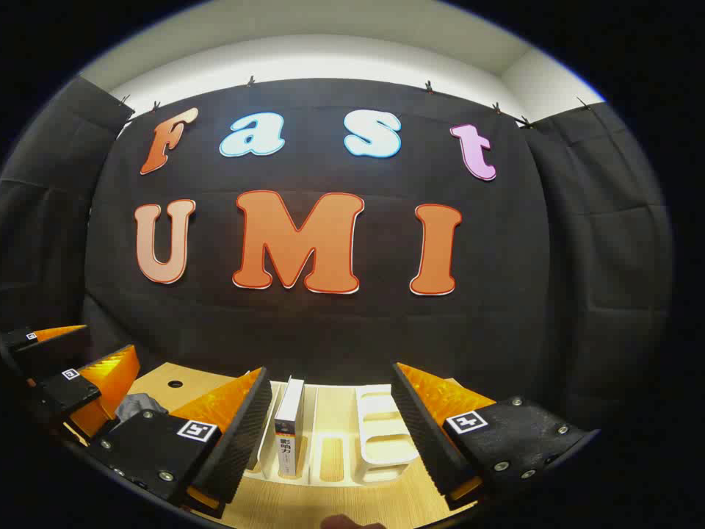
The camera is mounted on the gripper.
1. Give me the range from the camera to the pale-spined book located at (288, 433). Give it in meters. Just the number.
0.234
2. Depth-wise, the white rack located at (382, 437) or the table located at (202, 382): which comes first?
white rack
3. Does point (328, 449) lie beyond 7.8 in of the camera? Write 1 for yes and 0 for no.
1
